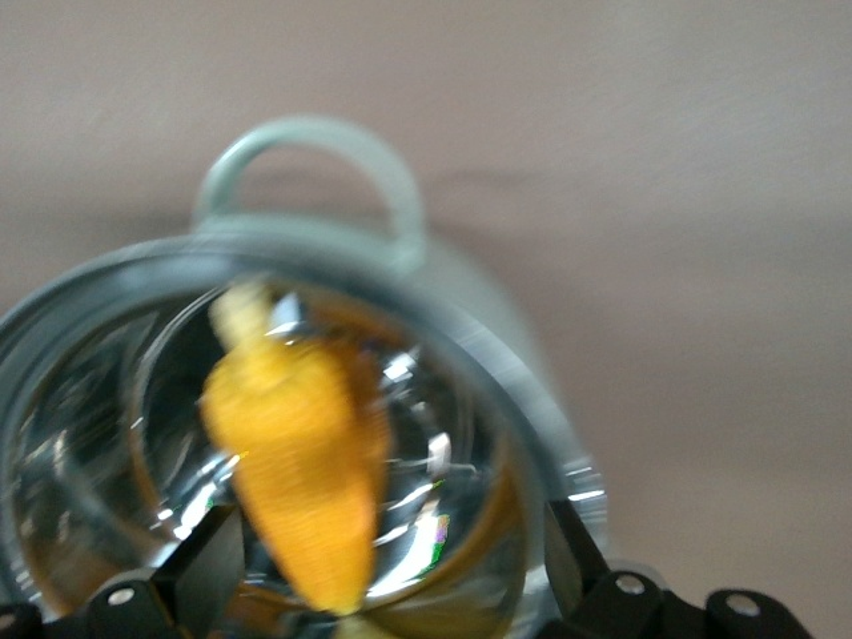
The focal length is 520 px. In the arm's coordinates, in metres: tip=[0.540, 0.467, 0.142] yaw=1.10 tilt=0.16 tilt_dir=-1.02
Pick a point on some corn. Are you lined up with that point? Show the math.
Corn: at (304, 466)
Where the gripper would land: (426, 369)
Offset right in the image ≈ -0.038 m
Offset up in the image ≈ -0.001 m
Image right, in the arm's axes = (cos(yaw), sin(yaw)) = (cos(1.10), sin(1.10)) = (0.454, 0.891)
Image up, in the arm's axes = (-sin(yaw), cos(yaw)) = (-0.891, 0.454)
Move = offset right * image right + offset up * image up = -0.038 * (0.454, 0.891) + (-0.001) * (-0.891, 0.454) = (-0.016, -0.034) m
Target = tip + move = (0.540, 0.467) + (-0.016, -0.034) = (0.524, 0.433) m
Distance to move = sqrt((-0.016)^2 + (-0.034)^2) = 0.038 m
Lined up (within 0.02 m)? 0.038 >= 0.02, so no
